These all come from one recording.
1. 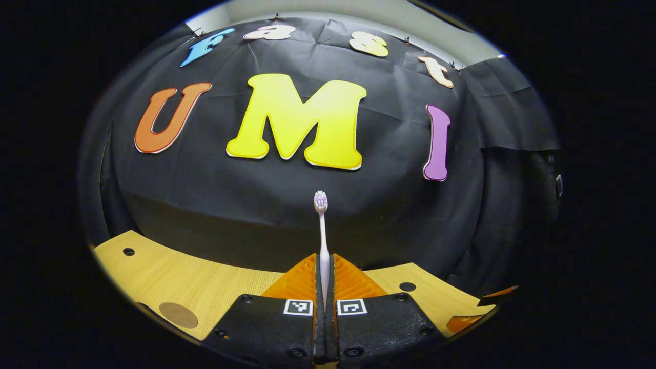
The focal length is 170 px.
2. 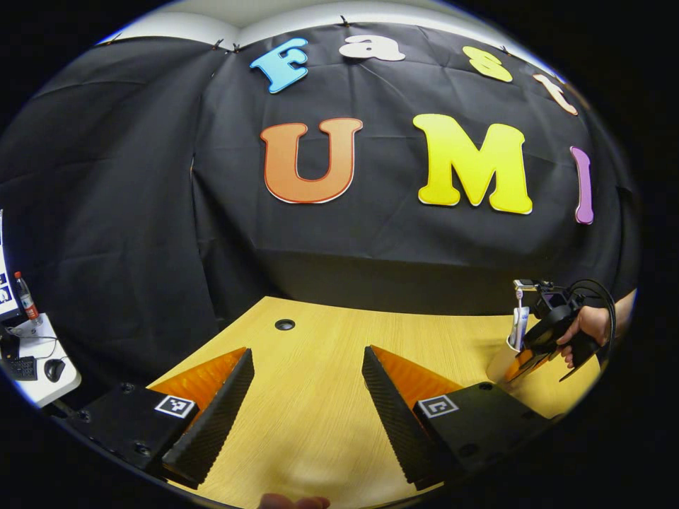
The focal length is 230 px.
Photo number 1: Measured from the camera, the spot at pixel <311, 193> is 415 mm away.
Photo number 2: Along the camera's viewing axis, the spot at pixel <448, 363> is 401 mm out.
